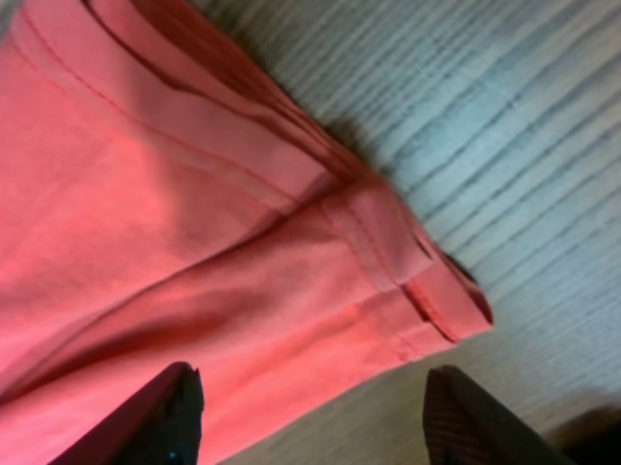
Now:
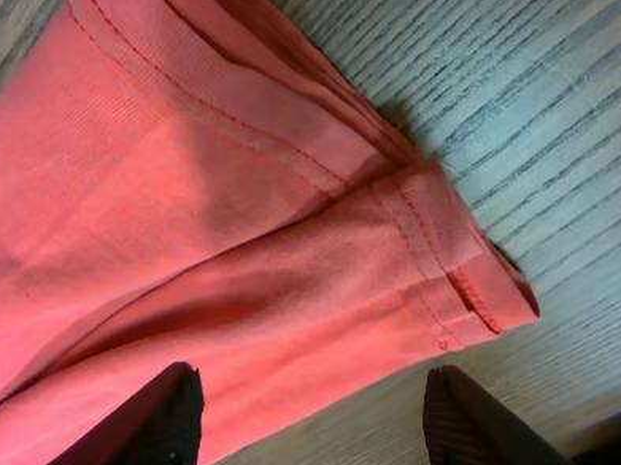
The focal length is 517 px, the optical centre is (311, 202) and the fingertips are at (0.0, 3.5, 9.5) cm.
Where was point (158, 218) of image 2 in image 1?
[110, 242]
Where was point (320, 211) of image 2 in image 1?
[271, 229]
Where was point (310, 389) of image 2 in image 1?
[276, 405]
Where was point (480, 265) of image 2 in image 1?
[433, 277]
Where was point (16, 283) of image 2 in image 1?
out of view
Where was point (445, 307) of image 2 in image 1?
[402, 318]
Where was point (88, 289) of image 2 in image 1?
[41, 315]
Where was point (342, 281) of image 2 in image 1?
[296, 298]
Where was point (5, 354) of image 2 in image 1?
out of view
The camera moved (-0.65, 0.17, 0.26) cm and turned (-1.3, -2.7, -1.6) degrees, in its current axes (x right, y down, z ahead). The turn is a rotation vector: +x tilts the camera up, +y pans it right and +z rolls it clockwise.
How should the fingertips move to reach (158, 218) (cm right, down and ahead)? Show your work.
In image 1: (110, 242)
Lens distortion: small
Corrected for the turn = (110, 242) rotated by (1.3, 2.7, 1.6) degrees = (137, 224)
Disparity in x = 137 - 158 = -21 px
Pixels from centre = 137 - 311 = -174 px
Depth = (focal length × move right - pixels from centre × move ahead) / disparity = (517 × (-0.65) - (-174) × 0.26) / (-21) = (-336.05 - (-45.24)) / (-21) = -290.81 / (-21) = 13.8 cm
Right of the camera = (x - centre x) × depth / focal length = (158 - 311) × 13.8 / 517 = -4.1 cm
Down from the camera = (y - centre y) × depth / focal length = (218 - 202) × 13.8 / 517 = 0.4 cm
From the fingertips = (right, down, depth) - fingertips = (-4.1, 0.4, 13.8) - (0.0, 3.5, 9.5) = (-4.1, -3.1, 4.3) cm
Is that point where the fingertips would close? no
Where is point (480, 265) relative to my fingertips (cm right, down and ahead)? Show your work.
In image 1: (433, 277)
Lens distortion: small
Corrected for the turn = (433, 277) rotated by (1.3, 2.7, 1.6) degrees = (457, 270)
Disparity in x = 457 - 480 = -23 px
Pixels from centre = 457 - 311 = 146 px
Depth = (focal length × move right - pixels from centre × move ahead) / disparity = (517 × (-0.65) - 146 × 0.26) / (-23) = (-336.05 - 37.96) / (-23) = -374.01 / (-23) = 16.3 cm
Right of the camera = (x - centre x) × depth / focal length = (480 - 311) × 16.3 / 517 = 5.3 cm
Down from the camera = (y - centre y) × depth / focal length = (265 - 202) × 16.3 / 517 = 2.0 cm
From the fingertips = (right, down, depth) - fingertips = (5.3, 2.0, 16.3) - (0.0, 3.5, 9.5) = (5.3, -1.5, 6.8) cm
Is that point where the fingertips would close? no
